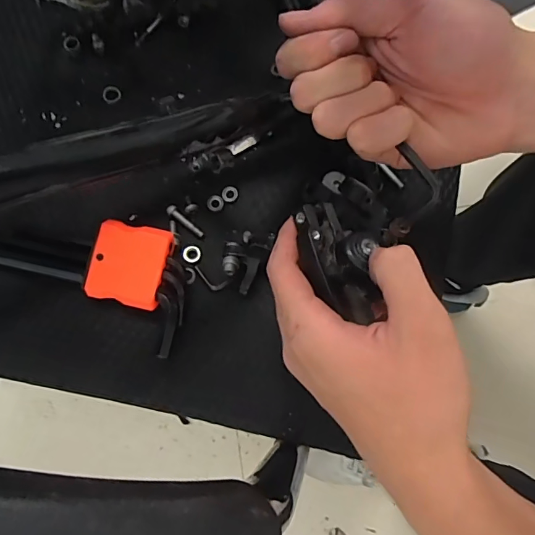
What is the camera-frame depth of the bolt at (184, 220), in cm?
32.3
